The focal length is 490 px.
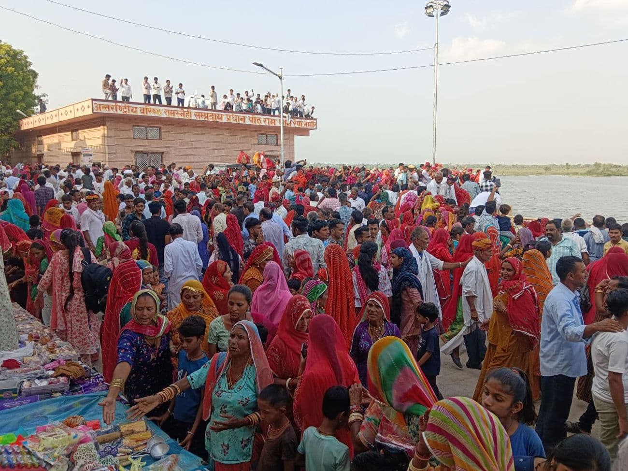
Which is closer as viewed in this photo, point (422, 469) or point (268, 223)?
point (422, 469)

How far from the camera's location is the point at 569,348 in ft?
12.2

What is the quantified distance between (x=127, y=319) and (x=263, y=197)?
8886mm

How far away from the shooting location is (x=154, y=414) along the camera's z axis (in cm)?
342

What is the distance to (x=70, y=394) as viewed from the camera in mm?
3584

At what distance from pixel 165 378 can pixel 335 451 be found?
1.57 m

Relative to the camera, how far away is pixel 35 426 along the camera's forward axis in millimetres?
3125

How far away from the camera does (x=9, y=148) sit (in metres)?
31.5

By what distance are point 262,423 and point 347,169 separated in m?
15.7

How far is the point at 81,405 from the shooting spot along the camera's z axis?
11.1ft

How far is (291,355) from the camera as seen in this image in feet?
11.2

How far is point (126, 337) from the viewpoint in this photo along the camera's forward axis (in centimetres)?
329

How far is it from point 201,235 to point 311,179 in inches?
299

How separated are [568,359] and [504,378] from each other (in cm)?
168

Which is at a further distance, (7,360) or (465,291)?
(465,291)

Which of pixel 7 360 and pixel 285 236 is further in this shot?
pixel 285 236

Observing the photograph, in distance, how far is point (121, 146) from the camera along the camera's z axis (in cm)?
2314

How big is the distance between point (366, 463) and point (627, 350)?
1861 mm

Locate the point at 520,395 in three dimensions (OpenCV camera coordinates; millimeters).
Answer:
(997, 770, 2361)

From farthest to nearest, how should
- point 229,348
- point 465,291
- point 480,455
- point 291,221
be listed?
point 291,221
point 465,291
point 229,348
point 480,455

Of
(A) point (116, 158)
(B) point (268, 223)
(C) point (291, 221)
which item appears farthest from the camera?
(A) point (116, 158)

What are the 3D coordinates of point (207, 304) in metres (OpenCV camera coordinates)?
(-0.92, 0.60, 4.28)

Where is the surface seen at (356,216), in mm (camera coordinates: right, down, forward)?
(645, -288, 7484)
